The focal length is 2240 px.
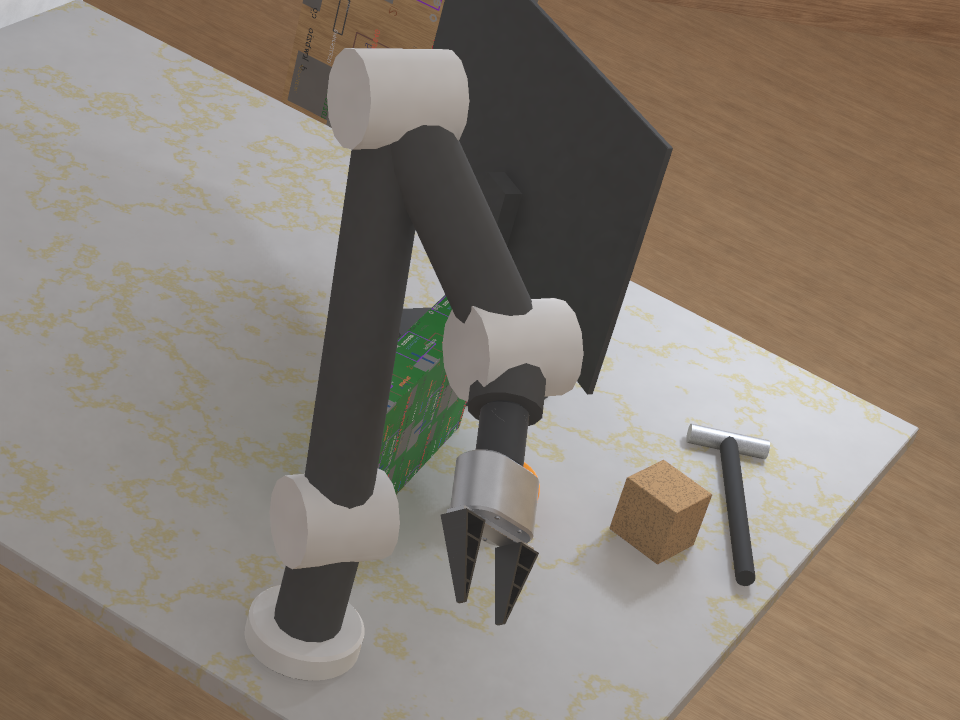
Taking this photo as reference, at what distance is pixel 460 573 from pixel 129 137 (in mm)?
1444

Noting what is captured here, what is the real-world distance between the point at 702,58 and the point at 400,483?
11.158 ft

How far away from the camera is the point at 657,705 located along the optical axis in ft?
8.412

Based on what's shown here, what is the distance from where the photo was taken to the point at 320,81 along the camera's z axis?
14.828 feet

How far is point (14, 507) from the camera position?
101.57 inches

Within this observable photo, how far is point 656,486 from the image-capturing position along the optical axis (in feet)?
9.122

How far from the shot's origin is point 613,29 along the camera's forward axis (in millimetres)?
5979

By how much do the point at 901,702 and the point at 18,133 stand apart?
1.784m

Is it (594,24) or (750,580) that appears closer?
(750,580)

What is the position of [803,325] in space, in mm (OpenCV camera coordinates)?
(707, -75, 4896)

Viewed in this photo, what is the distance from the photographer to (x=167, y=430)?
2773mm

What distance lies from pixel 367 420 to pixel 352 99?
1.136ft

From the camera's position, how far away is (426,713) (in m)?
2.458

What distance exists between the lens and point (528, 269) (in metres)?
2.908

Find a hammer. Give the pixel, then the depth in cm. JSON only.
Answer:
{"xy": [734, 488], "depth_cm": 292.5}

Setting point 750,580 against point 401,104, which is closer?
point 401,104

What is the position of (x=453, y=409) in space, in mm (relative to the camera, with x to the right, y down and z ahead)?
(-34, 63, 2862)

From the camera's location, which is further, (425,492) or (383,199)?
(425,492)
